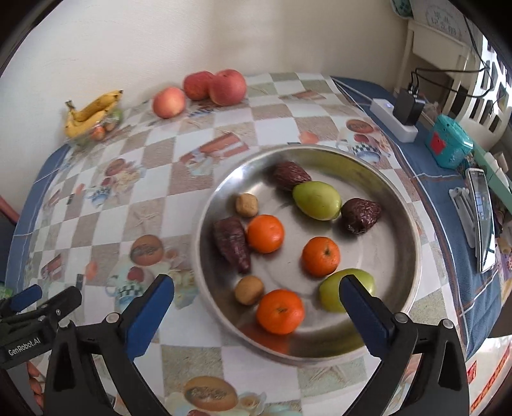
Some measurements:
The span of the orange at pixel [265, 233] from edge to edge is 4 cm.
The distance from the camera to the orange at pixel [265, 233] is 18 cm.
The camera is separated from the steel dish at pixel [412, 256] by 15 cm.
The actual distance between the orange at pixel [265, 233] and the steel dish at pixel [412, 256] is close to 16 cm.
